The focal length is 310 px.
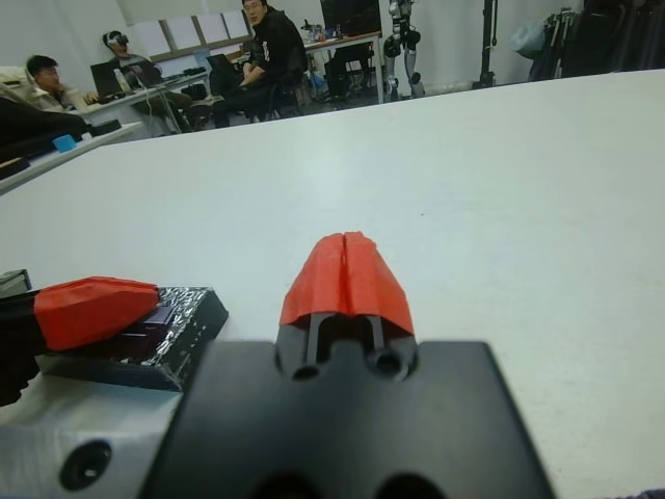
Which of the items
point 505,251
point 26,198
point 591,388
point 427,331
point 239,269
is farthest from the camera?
point 26,198

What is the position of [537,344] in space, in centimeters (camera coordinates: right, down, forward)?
(8.9, 3.4, 14.1)

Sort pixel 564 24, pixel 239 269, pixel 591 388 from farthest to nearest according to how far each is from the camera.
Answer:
pixel 564 24
pixel 239 269
pixel 591 388

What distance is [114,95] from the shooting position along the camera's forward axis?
1928mm

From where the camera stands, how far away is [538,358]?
13.6 cm

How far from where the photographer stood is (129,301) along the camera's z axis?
167mm

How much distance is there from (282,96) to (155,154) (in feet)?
6.095

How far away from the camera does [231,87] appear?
2.140m

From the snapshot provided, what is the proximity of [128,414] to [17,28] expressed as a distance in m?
3.266

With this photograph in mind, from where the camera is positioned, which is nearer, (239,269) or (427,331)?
(427,331)

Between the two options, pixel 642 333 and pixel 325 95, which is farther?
pixel 325 95

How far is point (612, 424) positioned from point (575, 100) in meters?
0.463

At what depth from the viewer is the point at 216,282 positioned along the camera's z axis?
230 millimetres

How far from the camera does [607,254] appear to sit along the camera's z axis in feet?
0.579

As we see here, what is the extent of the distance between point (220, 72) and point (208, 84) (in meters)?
0.163

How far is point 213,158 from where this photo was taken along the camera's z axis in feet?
1.665

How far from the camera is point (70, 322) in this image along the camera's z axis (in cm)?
15.0

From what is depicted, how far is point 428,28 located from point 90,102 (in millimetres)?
2430

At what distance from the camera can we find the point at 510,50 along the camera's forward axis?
7.431 ft

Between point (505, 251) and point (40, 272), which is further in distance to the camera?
point (40, 272)

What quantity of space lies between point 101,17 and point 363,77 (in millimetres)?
2193

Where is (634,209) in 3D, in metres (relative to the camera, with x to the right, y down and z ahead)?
(0.195, -0.040, 0.204)

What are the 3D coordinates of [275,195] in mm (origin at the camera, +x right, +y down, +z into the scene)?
(-73, -80, 339)
